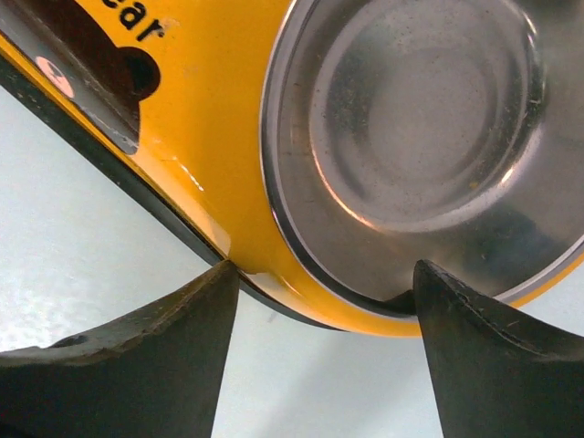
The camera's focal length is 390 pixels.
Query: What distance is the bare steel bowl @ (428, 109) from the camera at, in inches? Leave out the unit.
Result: 6.1
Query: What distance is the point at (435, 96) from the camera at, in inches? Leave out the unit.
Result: 6.0
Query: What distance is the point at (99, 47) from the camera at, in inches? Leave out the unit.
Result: 3.7
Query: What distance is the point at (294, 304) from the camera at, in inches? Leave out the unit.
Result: 5.4
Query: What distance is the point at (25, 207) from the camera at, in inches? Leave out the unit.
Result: 5.9
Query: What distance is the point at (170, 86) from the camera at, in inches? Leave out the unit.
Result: 3.9
